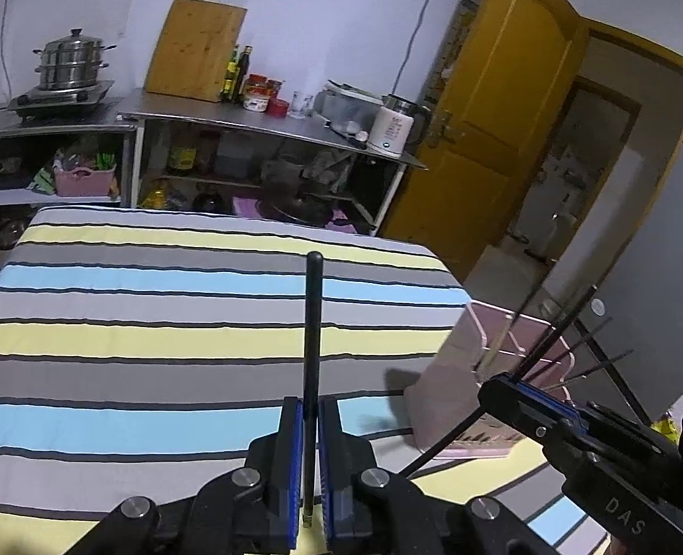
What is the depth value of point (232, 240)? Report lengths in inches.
20.8
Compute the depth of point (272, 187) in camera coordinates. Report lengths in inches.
59.5
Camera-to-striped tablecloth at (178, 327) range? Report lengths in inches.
14.0
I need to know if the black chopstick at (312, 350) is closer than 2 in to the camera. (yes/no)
No.
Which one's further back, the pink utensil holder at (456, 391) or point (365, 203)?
point (365, 203)
